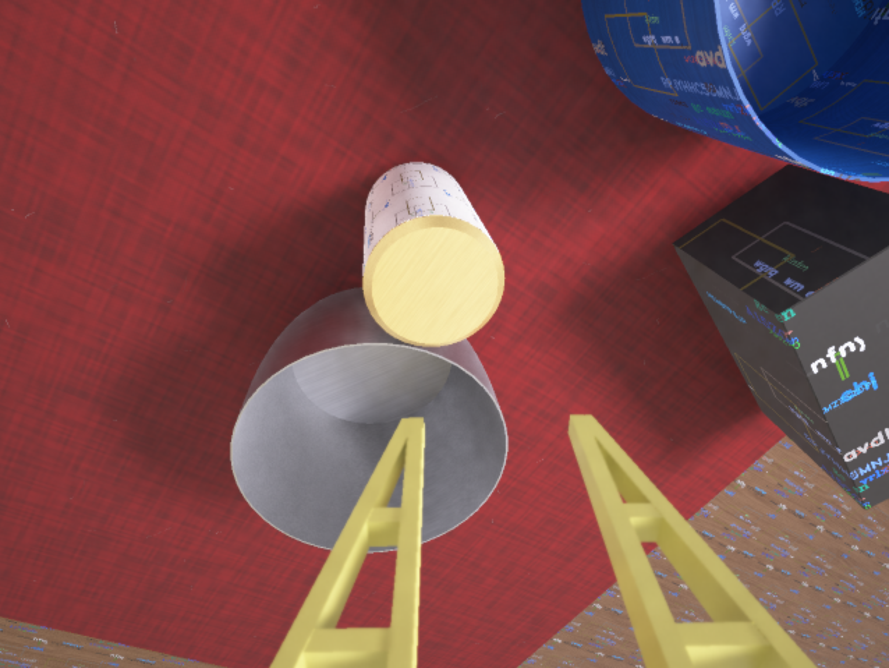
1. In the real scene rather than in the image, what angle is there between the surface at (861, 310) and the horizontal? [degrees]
0
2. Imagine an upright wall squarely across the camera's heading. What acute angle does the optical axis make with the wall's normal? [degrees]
60
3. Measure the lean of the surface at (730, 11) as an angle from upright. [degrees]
90
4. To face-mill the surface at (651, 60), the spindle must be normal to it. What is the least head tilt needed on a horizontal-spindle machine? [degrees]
1
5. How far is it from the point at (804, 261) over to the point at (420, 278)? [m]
0.220
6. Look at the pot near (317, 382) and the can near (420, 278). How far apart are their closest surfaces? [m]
0.004
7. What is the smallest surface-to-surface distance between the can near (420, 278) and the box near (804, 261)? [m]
0.153
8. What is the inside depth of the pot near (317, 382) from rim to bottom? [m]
0.107
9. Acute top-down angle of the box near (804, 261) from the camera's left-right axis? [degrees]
53
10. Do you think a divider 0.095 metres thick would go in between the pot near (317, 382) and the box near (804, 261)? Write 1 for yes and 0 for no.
1
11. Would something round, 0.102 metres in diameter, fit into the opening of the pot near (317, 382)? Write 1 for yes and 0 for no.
1
